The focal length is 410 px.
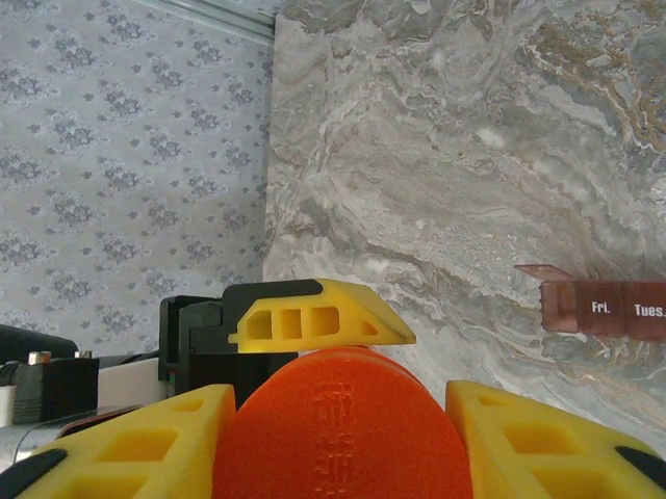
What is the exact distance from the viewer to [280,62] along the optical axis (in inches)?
26.85

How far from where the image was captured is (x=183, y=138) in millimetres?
693

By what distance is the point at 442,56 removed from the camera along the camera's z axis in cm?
41.5

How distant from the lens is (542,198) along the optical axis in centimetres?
33.5

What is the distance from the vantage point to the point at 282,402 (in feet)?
0.261

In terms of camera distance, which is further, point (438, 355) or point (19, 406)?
point (438, 355)

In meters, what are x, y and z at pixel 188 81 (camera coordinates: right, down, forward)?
(-0.248, -0.288, 0.689)

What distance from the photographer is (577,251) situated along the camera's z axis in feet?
1.031

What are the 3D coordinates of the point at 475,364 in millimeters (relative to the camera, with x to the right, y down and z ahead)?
(134, 109, 386)

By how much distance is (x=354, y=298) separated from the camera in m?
0.144

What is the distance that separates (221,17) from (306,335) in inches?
28.57

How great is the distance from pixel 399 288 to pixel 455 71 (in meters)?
0.236

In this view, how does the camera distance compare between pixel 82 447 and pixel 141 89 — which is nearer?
pixel 82 447

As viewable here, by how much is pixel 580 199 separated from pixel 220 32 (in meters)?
0.658

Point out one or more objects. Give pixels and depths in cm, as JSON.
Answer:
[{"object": "cap", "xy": [343, 437], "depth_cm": 7.9}]

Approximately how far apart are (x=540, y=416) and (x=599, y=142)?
301 millimetres

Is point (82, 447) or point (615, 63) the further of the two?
point (615, 63)

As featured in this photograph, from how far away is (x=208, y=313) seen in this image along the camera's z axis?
0.510 feet
